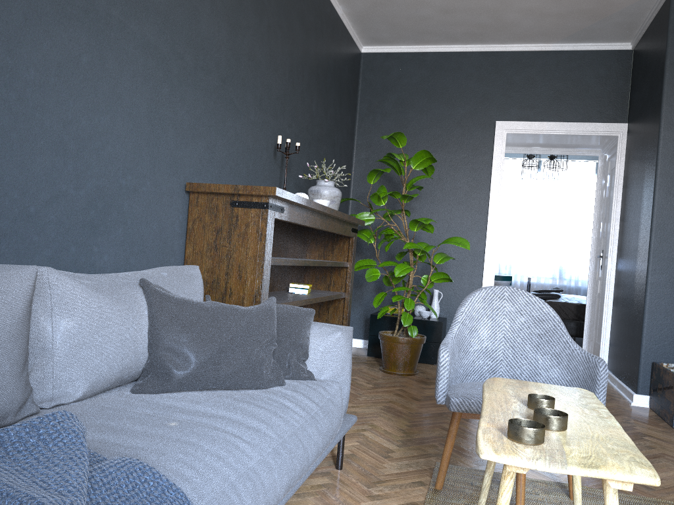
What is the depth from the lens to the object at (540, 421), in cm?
128.5
